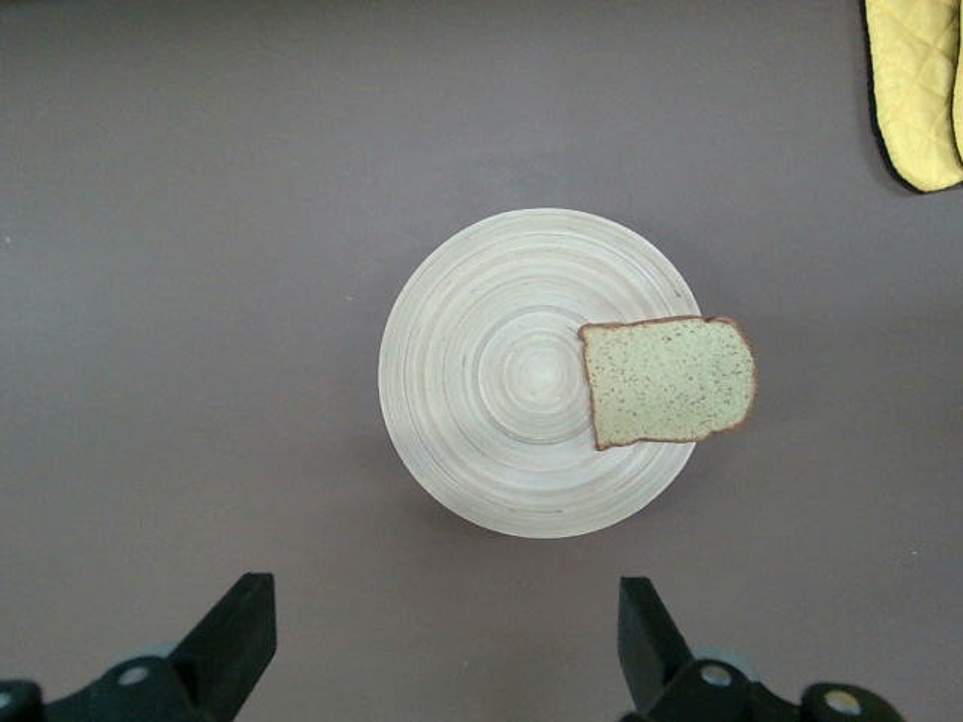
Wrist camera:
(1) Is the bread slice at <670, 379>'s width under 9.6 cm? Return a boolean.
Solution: false
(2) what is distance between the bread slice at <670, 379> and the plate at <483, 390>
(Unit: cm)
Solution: 16.8 cm
